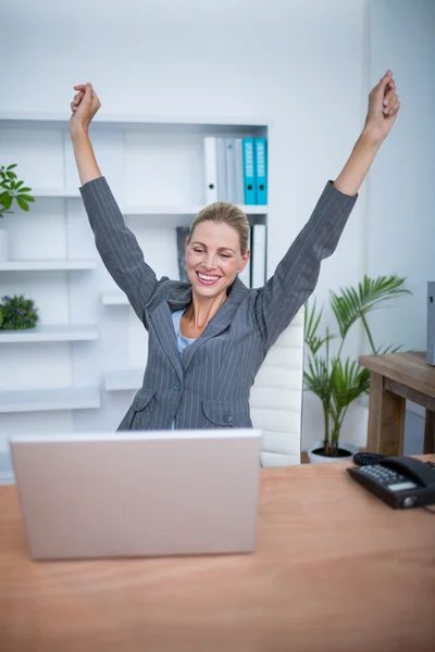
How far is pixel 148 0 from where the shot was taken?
3.07m

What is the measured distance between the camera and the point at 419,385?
7.19ft

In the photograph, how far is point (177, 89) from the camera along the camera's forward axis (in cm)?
316

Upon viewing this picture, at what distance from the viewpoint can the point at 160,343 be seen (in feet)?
5.26

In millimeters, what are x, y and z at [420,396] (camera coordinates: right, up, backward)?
(756, -261, -2260)

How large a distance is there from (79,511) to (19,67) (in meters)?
2.75

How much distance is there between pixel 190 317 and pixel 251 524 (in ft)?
3.15

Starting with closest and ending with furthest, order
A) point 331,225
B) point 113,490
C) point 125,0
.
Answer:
point 113,490 < point 331,225 < point 125,0

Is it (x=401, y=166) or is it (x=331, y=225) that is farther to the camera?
(x=401, y=166)

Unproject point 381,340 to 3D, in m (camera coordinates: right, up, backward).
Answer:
(0.94, -0.08, -3.47)

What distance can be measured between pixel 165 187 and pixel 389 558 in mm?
2579

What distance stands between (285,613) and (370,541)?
247 millimetres

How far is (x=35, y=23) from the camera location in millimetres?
2988

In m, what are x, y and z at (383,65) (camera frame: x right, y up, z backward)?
(0.89, 1.40, -3.27)

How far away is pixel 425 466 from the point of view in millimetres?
1176

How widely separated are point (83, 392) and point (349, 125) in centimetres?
204

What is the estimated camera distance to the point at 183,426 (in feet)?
5.10

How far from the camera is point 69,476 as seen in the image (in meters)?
0.83

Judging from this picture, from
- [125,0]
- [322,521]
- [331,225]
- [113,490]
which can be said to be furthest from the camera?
[125,0]

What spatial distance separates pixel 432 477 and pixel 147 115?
7.42ft

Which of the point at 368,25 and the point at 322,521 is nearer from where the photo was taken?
the point at 322,521

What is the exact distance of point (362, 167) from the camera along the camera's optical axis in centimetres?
143

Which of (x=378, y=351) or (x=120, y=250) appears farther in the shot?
(x=378, y=351)
